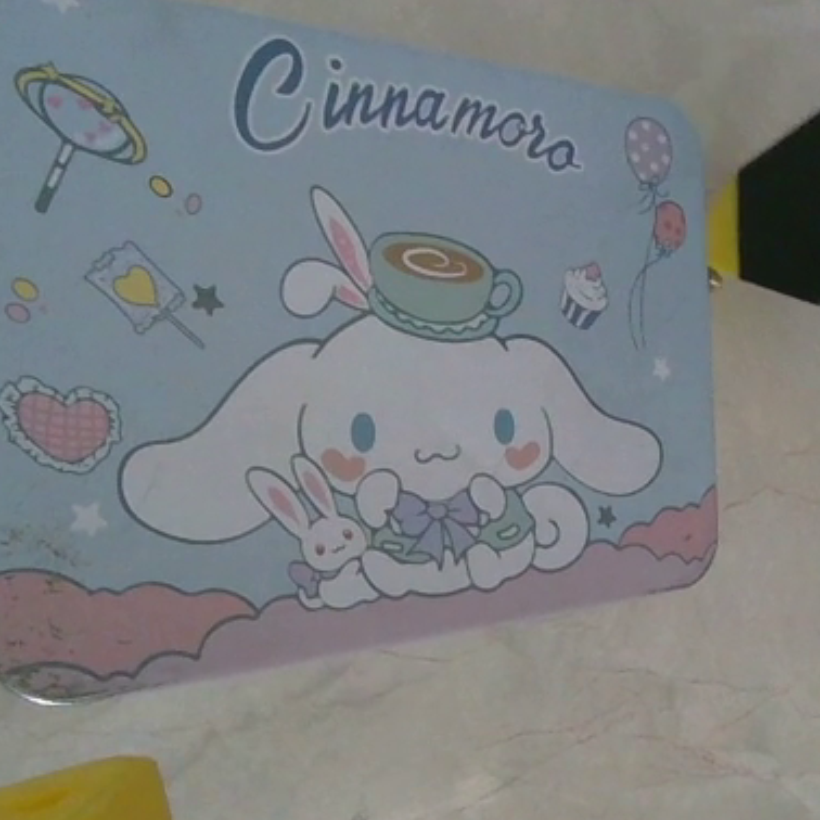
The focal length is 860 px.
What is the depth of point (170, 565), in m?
0.16
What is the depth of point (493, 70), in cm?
19.4
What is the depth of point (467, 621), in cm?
19.2
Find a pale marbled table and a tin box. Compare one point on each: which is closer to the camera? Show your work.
Pale marbled table: at (536, 760), depth ~ 29.1 cm
Tin box: at (322, 324), depth ~ 17.4 cm
Compare the depths: 17.4 < 29.1
Closer: tin box
